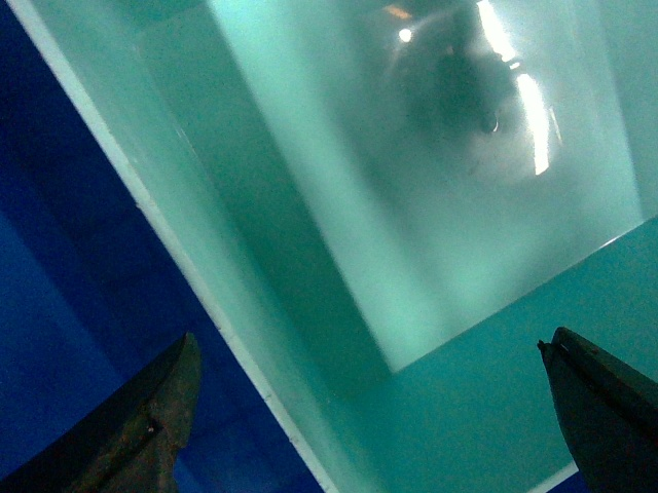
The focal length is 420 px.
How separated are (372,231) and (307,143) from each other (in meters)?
0.06

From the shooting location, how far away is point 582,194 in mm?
258

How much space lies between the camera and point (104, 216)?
193 millimetres

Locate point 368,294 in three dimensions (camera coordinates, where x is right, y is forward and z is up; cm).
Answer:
(1.7, 23.6, -2.1)

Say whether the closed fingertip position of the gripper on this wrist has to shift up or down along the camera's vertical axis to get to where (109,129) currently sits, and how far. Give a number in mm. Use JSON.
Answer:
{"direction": "up", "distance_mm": 49}

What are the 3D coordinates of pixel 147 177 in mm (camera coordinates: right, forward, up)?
(-45, 98, 19)

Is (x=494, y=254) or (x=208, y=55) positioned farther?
(x=494, y=254)

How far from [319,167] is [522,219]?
0.13 metres

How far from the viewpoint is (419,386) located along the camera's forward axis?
24.1 cm

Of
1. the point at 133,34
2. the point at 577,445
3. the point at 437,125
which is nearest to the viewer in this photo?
the point at 577,445

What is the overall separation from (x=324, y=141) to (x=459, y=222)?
0.09 metres

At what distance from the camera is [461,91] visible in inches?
8.80

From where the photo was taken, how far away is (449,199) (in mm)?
237

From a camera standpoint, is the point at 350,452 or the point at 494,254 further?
the point at 494,254

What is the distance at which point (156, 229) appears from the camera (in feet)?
0.31

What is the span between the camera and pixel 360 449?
0.21m

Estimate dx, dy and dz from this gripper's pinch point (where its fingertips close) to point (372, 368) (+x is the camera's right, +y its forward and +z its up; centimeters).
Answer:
(1.1, 14.5, -4.3)

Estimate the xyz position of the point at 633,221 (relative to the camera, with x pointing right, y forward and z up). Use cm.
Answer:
(19.3, 27.2, 2.3)

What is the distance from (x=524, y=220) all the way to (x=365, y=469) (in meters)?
0.17

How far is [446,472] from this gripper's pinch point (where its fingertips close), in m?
0.12

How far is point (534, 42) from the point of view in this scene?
8.94 inches

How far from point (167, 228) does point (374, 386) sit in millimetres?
187

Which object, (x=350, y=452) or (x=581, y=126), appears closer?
(x=350, y=452)

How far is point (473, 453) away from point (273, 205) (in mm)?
151

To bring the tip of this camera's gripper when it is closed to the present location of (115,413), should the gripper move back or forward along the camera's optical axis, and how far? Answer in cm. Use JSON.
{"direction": "back", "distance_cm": 3.0}

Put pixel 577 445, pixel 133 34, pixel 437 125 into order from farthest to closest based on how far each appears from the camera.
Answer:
pixel 437 125 → pixel 133 34 → pixel 577 445

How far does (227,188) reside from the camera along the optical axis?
203 mm
